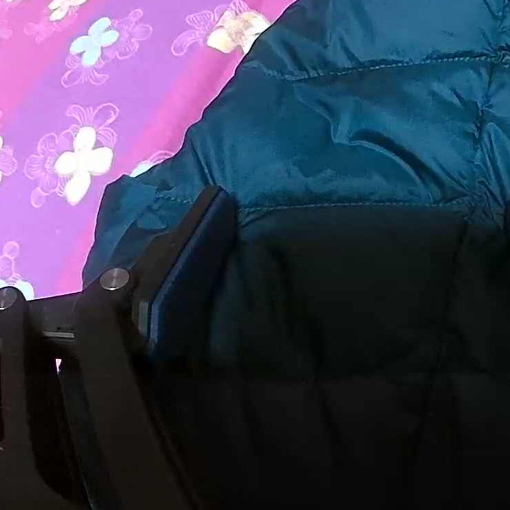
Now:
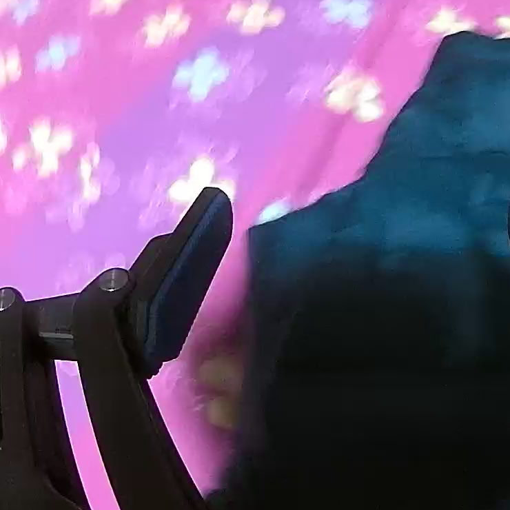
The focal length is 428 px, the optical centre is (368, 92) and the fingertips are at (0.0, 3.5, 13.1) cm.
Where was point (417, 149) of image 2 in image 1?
[276, 74]
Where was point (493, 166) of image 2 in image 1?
[371, 83]
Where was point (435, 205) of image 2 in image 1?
[288, 144]
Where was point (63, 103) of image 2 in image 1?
out of view
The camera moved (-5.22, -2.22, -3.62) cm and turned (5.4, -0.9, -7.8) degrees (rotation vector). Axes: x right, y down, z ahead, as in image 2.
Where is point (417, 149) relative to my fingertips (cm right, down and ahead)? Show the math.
In image 1: (276, 74)
Lens distortion: small
Without the rotation = (276, 74) rotated by (-5.4, 0.9, 7.8) degrees = (284, 102)
Shift in x = 284 - 417 = -133 px
Pixels from centre = 284 - 368 = -84 px
Depth = (focal length * move right - pixels from centre * move ahead) / shift = (428 * (-5.22) - (-84) * (-3.62)) / (-133) = (-2234.16 - 304.08) / (-133) = -2538.24 / (-133) = 19.1 cm
Right of the camera = (x - centre x) * depth / focal length = (417 - 368) * 19.1 / 428 = 2.2 cm
Down from the camera = (y - centre y) * depth / focal length = (149 - 92) * 19.1 / 428 = 2.5 cm
From the fingertips = (right, down, depth) - fingertips = (2.2, 2.5, 19.1) - (0.0, 3.5, 13.1) = (2.2, -1.0, 6.0) cm
Would closing now pinch that exact spot? no
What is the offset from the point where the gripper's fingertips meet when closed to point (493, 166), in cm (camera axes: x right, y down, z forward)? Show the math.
In image 1: (371, 83)
Lens distortion: small
Without the rotation = (371, 83) rotated by (-5.4, 0.9, 7.8) degrees = (376, 124)
Shift in x = 376 - 493 = -117 px
Pixels from centre = 376 - 368 = 8 px
Depth = (focal length * move right - pixels from centre * move ahead) / shift = (428 * (-5.22) - 8 * (-3.62)) / (-117) = (-2234.16 - (-28.96)) / (-117) = -2205.2 / (-117) = 18.8 cm
Right of the camera: about 5.7 cm
Down from the camera: about 3.4 cm
From the fingertips = (right, down, depth) - fingertips = (5.7, 3.4, 18.8) - (0.0, 3.5, 13.1) = (5.7, -0.1, 5.7) cm
Would closing now pinch that exact spot? no
